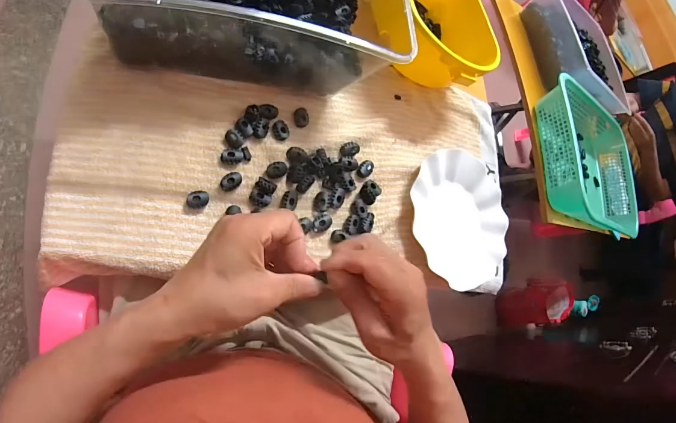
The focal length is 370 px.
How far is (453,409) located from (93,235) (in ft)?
1.295

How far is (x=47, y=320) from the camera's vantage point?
0.250 metres

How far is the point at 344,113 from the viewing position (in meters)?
0.443

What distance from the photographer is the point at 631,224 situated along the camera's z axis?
2.378ft

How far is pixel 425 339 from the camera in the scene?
29.3cm

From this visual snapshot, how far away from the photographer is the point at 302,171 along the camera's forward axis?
0.395m

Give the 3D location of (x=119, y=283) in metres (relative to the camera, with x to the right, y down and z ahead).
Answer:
(-0.223, 0.070, 0.327)

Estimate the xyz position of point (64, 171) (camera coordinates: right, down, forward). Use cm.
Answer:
(-26.5, -4.7, 29.0)

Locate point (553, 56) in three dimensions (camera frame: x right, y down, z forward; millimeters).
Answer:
(517, -379, 719)

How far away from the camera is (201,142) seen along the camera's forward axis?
1.176ft

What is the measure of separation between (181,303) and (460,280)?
0.352 meters

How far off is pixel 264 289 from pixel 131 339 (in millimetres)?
106

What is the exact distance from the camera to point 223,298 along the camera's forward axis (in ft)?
0.801

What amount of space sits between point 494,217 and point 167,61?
1.576ft

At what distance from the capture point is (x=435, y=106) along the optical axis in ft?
1.717

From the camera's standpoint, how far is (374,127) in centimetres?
46.0
